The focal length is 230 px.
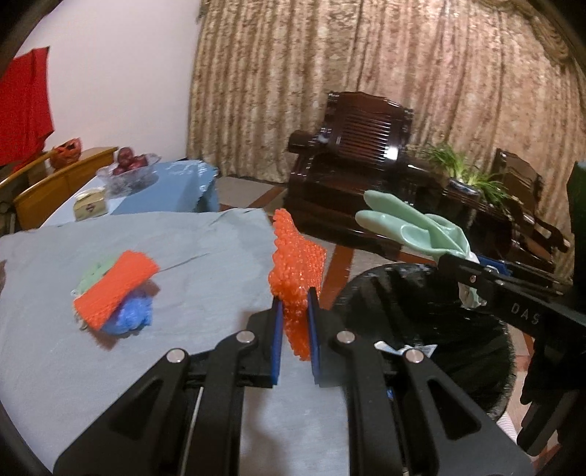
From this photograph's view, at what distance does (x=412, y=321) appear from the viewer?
1.310 ft

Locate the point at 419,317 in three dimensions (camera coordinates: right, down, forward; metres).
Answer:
(0.257, 0.159, 0.396)

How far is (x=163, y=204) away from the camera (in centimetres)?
56.9

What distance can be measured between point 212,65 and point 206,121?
2.185 feet

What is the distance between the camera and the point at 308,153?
1.294 meters

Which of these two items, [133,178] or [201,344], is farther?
[133,178]

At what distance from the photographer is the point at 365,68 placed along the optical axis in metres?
1.411

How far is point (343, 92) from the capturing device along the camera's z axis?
5.081 feet

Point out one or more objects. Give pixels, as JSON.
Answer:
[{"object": "grey-covered desk", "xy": [147, 366]}, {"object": "orange mesh sheet", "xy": [297, 264]}]

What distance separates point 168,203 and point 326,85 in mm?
1740

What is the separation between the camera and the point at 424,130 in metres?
1.508

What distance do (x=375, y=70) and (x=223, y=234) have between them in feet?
6.196

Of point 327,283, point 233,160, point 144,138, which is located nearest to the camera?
point 327,283

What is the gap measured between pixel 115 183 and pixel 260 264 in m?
0.611

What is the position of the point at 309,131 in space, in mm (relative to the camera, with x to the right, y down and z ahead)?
(131, -999, 1891)

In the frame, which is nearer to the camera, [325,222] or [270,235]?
[270,235]

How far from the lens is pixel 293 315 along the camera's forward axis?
110 millimetres

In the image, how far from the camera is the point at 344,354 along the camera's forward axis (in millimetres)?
68
